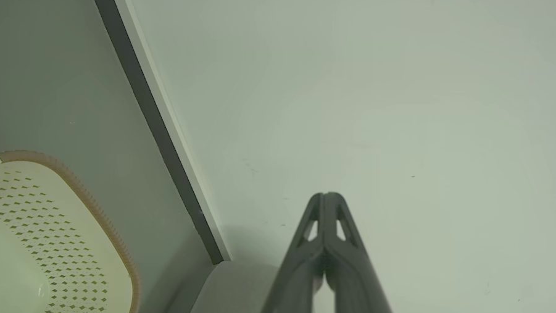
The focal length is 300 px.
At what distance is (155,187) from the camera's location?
2.426 feet

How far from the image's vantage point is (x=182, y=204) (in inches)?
32.29

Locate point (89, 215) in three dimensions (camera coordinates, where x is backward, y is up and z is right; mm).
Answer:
(-402, -76, -239)

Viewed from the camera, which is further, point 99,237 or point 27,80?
point 27,80

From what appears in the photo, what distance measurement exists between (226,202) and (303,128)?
28.6 cm

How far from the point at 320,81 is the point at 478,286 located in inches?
26.47

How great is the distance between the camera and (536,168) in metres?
0.55

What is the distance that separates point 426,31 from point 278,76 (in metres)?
0.29

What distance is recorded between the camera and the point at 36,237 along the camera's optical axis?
0.43 meters

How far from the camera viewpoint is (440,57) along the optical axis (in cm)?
53.3

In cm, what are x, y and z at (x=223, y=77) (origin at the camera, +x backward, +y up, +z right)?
(-63.5, 15.6, -10.6)

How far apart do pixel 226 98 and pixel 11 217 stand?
0.39 metres

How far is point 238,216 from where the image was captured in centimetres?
78.5

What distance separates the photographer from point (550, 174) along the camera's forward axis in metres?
0.54

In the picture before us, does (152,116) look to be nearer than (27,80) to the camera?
No

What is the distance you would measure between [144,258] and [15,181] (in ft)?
1.21

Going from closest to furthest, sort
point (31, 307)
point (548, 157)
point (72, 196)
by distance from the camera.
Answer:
point (72, 196), point (31, 307), point (548, 157)

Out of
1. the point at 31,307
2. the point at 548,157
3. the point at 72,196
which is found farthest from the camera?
the point at 548,157

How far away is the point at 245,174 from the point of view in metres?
0.73

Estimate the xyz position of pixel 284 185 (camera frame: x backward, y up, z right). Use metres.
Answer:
(-0.718, -0.071, 0.018)

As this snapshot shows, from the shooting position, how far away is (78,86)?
1.908 feet

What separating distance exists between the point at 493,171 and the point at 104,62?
0.82 m

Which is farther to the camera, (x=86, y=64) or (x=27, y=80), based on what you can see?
(x=86, y=64)
